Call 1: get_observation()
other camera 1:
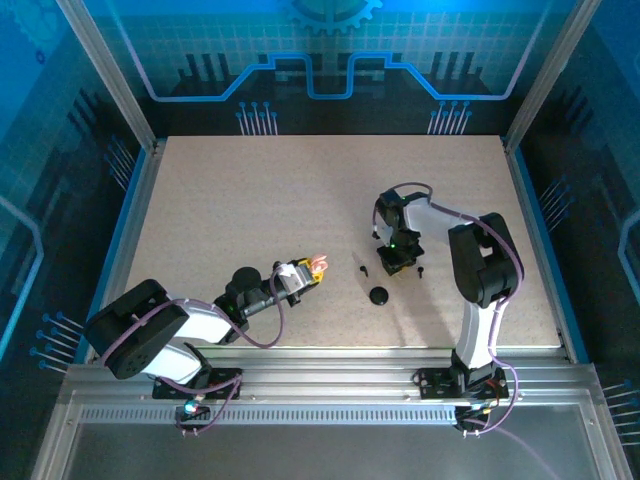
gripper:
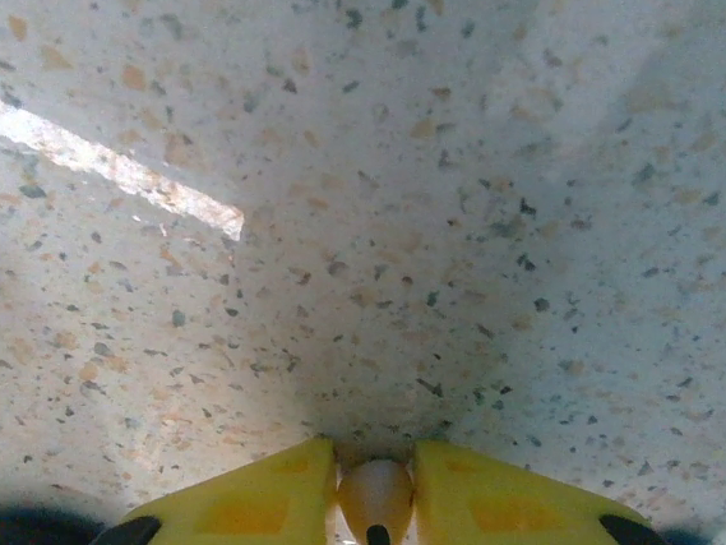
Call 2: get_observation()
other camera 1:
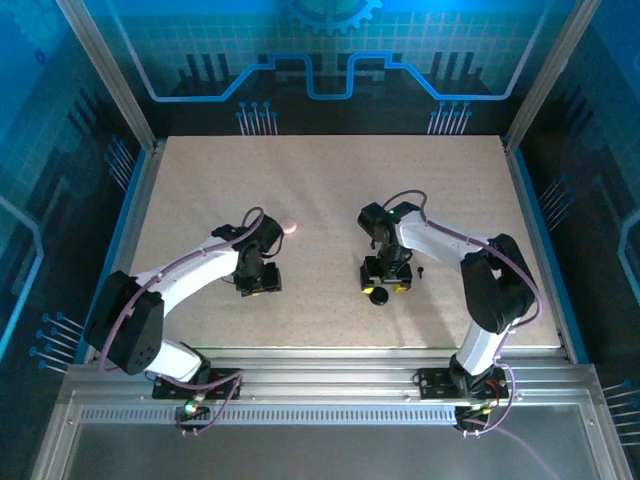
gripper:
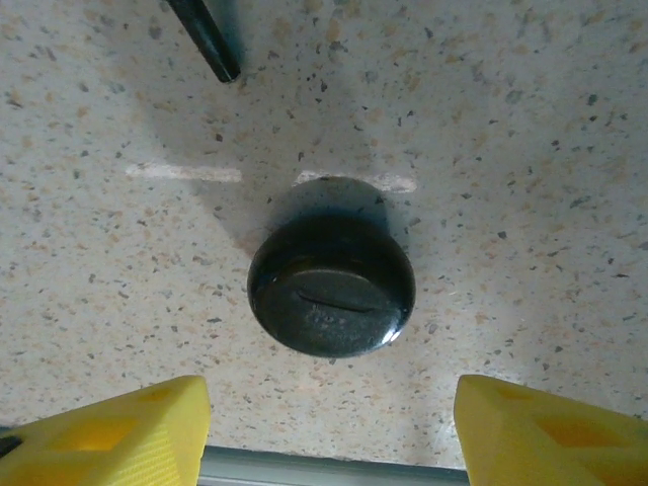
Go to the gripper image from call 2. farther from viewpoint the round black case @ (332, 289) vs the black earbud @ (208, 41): The round black case
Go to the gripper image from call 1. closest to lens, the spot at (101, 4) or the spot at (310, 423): The spot at (101, 4)
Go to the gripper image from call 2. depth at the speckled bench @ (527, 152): 100 millimeters
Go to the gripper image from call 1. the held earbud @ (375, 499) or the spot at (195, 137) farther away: The held earbud @ (375, 499)
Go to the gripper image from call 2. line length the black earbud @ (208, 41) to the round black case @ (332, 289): 64 millimeters
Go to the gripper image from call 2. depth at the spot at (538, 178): 104 millimeters
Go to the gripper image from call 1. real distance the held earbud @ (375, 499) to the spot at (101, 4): 82 millimeters
